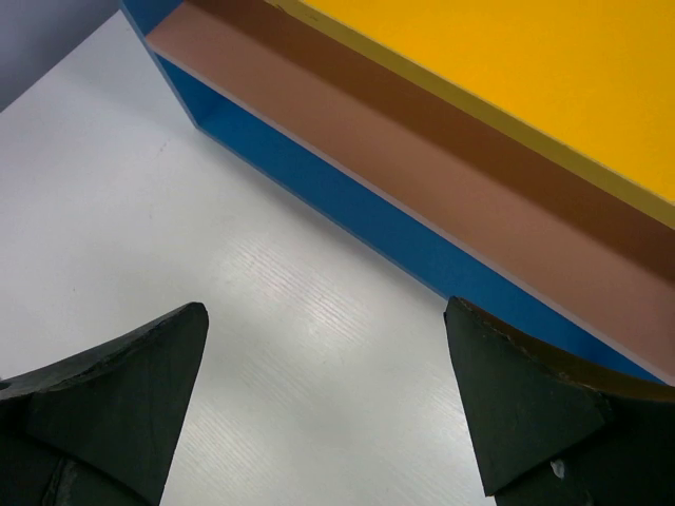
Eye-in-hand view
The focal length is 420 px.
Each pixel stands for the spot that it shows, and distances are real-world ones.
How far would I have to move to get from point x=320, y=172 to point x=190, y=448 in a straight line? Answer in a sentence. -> The real-world distance between point x=320, y=172 and point x=190, y=448 is approximately 30.3 cm.
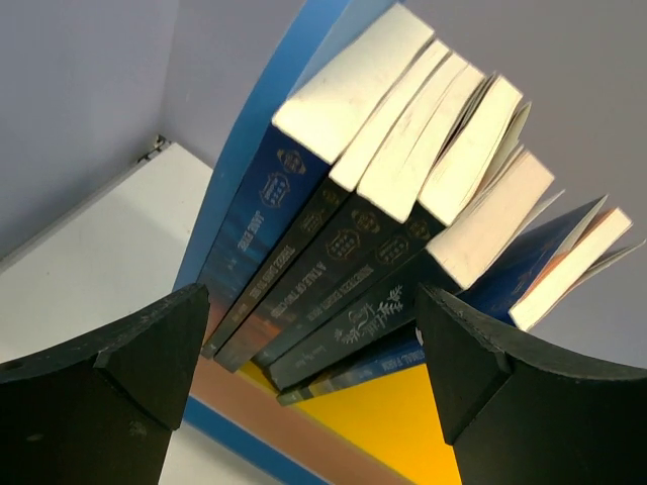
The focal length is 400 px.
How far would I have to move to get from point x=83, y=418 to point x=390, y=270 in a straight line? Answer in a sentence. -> The real-world distance between point x=83, y=418 and point x=390, y=270 is approximately 11.4 cm.
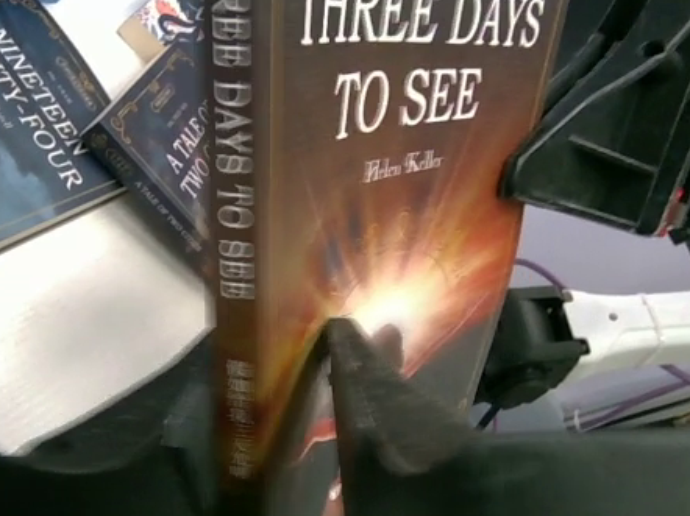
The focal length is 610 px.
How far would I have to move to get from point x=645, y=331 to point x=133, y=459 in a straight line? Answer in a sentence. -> The real-world distance between point x=645, y=331 and point x=133, y=459 is approximately 49.3 cm.
